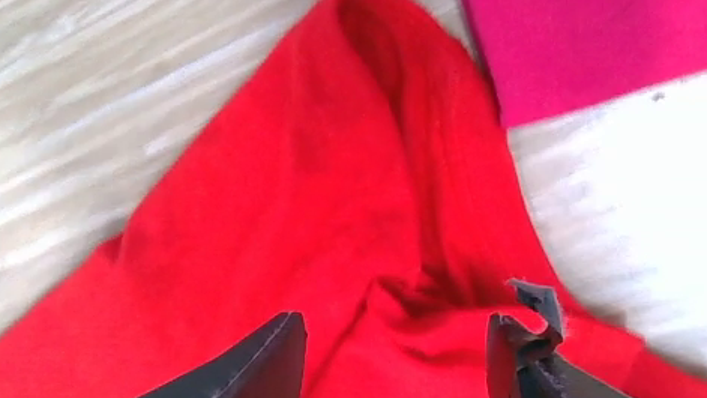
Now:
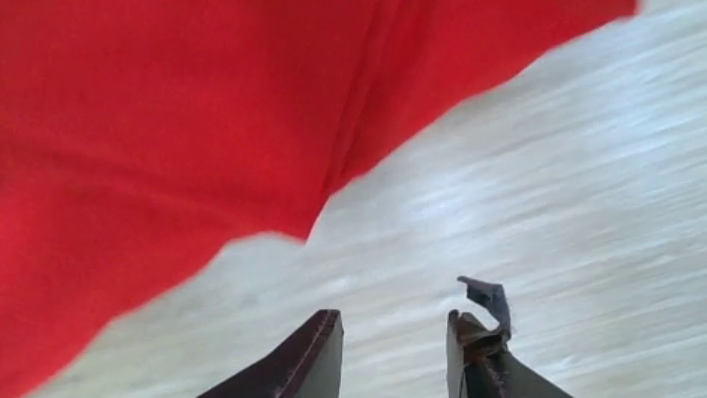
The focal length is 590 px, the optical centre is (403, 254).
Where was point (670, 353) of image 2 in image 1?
out of view
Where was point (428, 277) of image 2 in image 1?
out of view
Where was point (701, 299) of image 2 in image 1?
out of view
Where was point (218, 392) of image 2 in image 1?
on the gripper
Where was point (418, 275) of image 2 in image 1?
out of view
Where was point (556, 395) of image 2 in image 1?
on the gripper
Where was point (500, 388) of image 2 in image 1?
on the gripper
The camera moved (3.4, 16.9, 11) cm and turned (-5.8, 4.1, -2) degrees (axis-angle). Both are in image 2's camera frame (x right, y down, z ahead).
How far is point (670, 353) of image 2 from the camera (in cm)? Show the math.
In image 1: out of view, so can't triangulate
Depth ≈ 24.5 cm
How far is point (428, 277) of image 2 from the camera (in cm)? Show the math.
In image 1: out of view, so can't triangulate
Depth ≈ 23.2 cm
